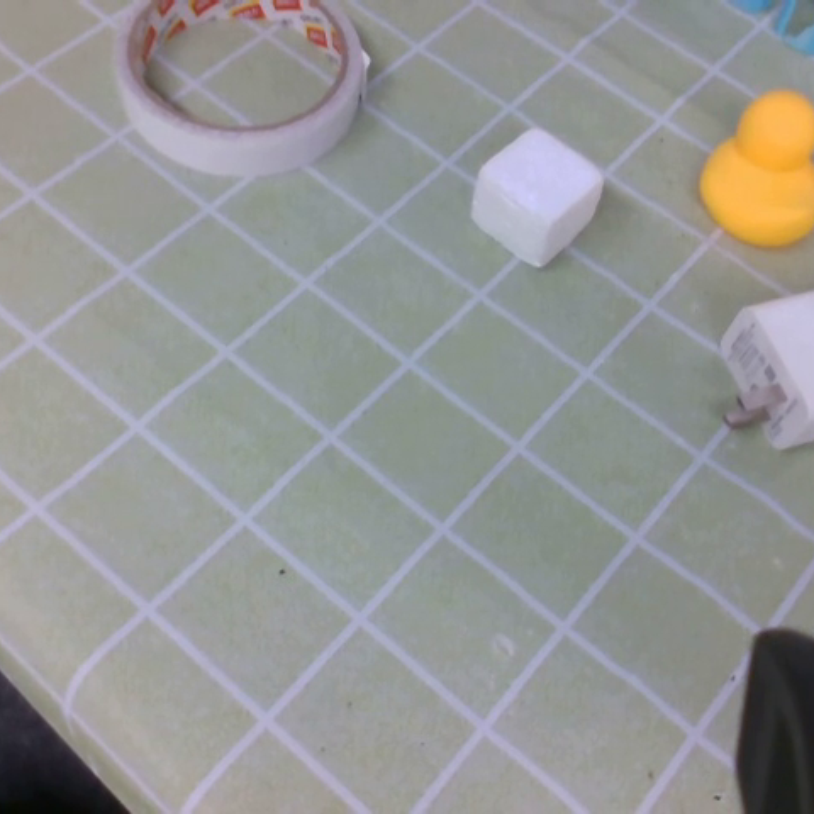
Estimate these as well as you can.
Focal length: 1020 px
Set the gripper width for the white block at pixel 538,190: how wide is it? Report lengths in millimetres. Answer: 44 millimetres
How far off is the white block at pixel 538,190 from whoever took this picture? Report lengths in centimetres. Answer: 37.3 centimetres
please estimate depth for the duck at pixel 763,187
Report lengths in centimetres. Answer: 38.8 centimetres
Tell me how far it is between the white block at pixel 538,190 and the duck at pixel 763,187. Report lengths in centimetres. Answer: 8.8 centimetres
